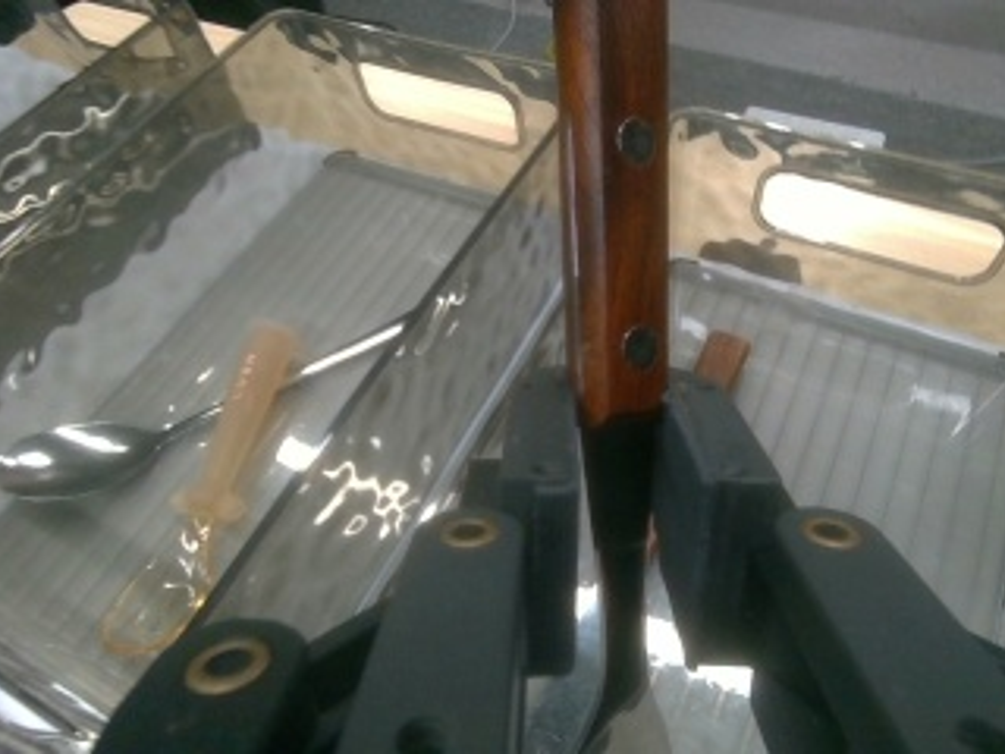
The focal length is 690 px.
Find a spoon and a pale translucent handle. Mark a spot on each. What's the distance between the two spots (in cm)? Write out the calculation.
Spoon: pixel (61, 463), depth ≈ 24.5 cm
Pale translucent handle: pixel (208, 501), depth ≈ 24.4 cm
Gap in the image plane ≈ 5.6 cm
Depth gap = 24.5 - 24.4 = 0.1 cm
Straight-line distance = √(gap in the image plane² + depth gap²) = √(5.6² + 0.1²) = 5.6 cm
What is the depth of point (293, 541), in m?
0.18
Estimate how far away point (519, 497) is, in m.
0.07
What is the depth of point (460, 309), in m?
0.22
